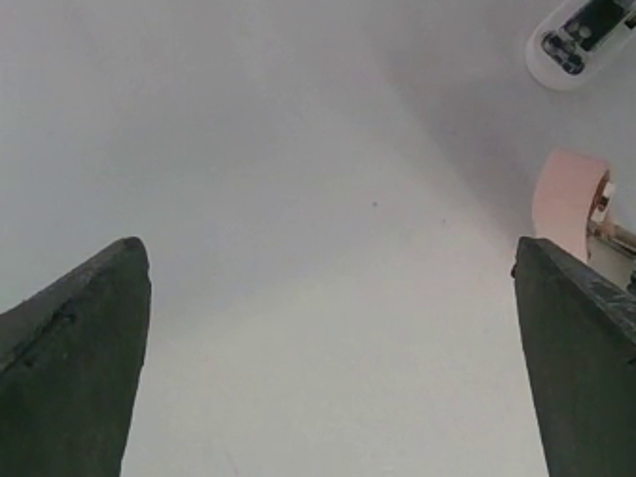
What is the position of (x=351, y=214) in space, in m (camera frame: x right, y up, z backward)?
(0.012, 0.008, -0.280)

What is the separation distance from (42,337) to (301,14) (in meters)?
0.216

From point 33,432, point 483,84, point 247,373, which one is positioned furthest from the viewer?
point 483,84

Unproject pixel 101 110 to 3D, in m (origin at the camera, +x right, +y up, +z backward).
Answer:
(-0.074, 0.044, -0.279)

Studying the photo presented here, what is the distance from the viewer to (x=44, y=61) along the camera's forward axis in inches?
11.04

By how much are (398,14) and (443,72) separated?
1.10 inches

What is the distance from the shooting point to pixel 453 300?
277 millimetres

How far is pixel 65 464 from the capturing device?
0.348ft

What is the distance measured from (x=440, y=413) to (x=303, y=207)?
0.081 metres

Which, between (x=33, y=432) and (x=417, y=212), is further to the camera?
(x=417, y=212)

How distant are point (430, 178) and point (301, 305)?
0.207 feet

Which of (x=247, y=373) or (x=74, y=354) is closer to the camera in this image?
(x=74, y=354)

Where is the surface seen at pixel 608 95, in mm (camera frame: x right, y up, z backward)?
(108, 53, -297)

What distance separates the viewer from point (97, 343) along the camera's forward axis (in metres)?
0.119

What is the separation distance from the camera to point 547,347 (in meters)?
0.127

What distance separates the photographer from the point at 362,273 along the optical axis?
276mm

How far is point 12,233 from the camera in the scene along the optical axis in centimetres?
26.8

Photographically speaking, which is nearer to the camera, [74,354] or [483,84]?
[74,354]

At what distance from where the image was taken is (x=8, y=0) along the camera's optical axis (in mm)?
283

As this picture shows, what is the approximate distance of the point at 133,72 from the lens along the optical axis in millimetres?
282

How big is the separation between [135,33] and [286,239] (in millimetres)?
91

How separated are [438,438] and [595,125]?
0.411 feet

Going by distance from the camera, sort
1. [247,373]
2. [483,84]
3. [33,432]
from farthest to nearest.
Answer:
[483,84] > [247,373] > [33,432]
